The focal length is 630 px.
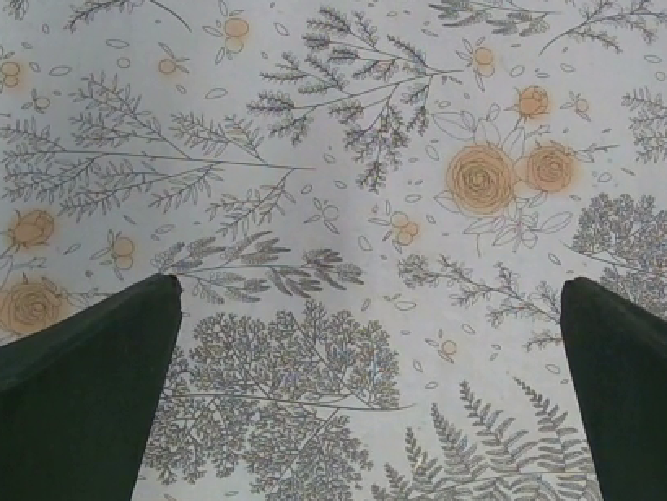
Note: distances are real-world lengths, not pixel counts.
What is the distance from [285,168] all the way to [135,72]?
0.093 meters

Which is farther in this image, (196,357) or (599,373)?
(196,357)

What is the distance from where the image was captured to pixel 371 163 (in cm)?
33.9

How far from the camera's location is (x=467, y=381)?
1.092 feet

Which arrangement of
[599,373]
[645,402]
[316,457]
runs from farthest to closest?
[316,457] > [599,373] > [645,402]

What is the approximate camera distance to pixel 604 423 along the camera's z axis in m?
0.121

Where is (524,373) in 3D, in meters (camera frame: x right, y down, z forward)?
(0.102, 0.065, 0.335)

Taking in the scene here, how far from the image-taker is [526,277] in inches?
13.37

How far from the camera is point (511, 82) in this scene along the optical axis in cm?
34.9

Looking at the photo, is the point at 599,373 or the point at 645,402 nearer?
the point at 645,402

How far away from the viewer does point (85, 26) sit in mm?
336

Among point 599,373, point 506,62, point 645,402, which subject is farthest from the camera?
point 506,62

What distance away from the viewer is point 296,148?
33.7cm

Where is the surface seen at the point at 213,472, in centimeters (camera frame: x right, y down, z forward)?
(-5.8, 10.8, 32.1)

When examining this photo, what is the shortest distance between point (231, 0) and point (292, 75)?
53 mm

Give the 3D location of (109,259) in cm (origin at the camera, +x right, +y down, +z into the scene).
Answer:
(-11.2, 0.4, 32.7)

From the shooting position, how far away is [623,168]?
1.145 feet

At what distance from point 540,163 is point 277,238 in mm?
152

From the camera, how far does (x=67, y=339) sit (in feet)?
0.348

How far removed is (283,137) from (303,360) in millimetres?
117

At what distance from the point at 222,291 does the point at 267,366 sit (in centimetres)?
4.4

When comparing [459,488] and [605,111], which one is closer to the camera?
[459,488]

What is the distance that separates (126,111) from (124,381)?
24.1 centimetres
